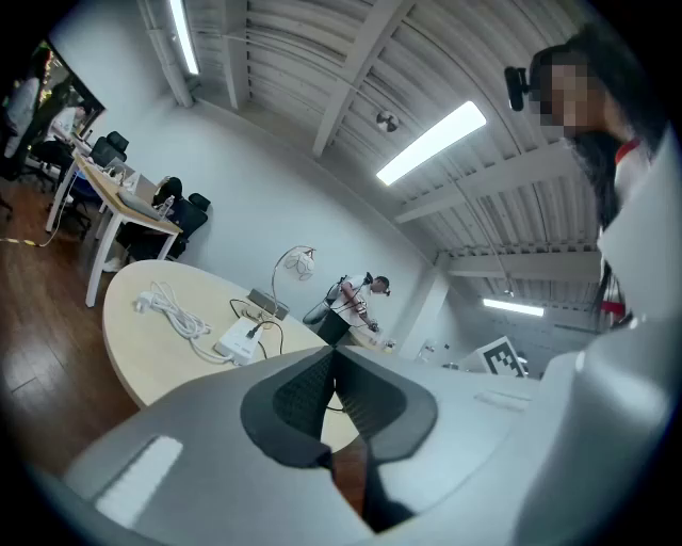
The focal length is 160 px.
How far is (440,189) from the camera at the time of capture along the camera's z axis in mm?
1865

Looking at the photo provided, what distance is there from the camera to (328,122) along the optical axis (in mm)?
1512

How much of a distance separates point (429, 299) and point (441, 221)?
148.9 centimetres

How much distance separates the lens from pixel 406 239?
284.4 centimetres

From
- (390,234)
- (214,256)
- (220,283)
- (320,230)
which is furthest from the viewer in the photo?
(390,234)

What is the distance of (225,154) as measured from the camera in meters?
1.698

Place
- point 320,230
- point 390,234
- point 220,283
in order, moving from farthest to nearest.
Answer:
point 390,234 → point 320,230 → point 220,283

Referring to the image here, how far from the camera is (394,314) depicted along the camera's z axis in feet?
9.398

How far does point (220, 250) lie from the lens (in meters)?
1.763

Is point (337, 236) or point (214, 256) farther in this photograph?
point (337, 236)

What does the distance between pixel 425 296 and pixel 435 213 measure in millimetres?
1554

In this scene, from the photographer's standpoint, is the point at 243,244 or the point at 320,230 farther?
the point at 320,230

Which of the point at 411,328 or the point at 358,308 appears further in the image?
the point at 411,328

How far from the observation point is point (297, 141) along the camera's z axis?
6.611 ft

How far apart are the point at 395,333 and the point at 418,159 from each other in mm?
2816

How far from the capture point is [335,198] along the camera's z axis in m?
2.313

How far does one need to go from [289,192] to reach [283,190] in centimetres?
8.0

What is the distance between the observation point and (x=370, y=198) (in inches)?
98.10

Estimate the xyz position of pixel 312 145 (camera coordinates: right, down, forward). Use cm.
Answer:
(-39.9, -195.8, 210.2)

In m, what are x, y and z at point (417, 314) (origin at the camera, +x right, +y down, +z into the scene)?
(1.492, 0.801, 2.831)

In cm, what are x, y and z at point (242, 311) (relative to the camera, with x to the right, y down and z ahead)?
(-39.8, 16.6, 60.0)

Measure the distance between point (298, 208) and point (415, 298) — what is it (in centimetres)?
269.6

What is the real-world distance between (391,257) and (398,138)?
182.6 cm
